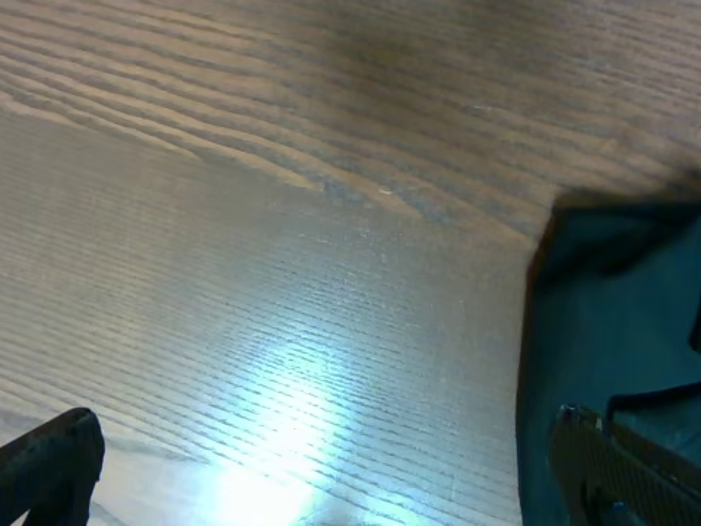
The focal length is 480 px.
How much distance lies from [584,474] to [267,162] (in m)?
0.234

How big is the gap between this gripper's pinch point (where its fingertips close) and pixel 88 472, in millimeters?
46

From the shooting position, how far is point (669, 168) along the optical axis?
0.882 ft

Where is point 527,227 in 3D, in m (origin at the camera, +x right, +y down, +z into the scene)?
(0.100, -0.020, 0.275)

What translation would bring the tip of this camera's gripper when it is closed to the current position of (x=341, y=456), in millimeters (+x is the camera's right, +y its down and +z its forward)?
(0, 85, 195)

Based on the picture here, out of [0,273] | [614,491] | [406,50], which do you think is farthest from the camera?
[0,273]

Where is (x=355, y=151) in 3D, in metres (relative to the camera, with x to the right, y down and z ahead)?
(0.003, -0.065, 0.276)

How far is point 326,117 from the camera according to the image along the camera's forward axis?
27.5 cm

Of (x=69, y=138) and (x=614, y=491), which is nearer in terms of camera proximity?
(x=614, y=491)

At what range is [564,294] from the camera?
268 millimetres

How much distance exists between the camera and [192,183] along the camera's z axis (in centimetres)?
28.1

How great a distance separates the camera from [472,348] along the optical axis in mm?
281

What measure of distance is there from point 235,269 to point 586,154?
8.32 inches

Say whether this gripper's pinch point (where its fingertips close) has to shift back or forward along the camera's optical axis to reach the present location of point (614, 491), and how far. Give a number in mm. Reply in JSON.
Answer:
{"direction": "back", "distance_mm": 17}

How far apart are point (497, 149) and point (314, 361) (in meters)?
0.162

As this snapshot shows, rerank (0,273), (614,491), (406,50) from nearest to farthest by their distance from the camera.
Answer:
(614,491), (406,50), (0,273)

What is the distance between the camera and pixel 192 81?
27.7 cm

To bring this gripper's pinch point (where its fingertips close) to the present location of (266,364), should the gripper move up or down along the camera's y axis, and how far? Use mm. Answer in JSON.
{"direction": "down", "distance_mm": 28}

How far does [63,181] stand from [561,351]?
0.313 m

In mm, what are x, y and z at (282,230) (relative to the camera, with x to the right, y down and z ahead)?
(-41, -20, 281)

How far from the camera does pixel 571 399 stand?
271 mm

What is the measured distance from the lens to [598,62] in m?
0.267

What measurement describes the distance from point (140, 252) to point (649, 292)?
292 millimetres

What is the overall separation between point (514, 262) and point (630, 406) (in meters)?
0.102

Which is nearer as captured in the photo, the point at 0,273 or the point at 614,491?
the point at 614,491

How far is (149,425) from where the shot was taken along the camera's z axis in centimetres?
29.5

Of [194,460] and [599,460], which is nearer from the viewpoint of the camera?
[599,460]
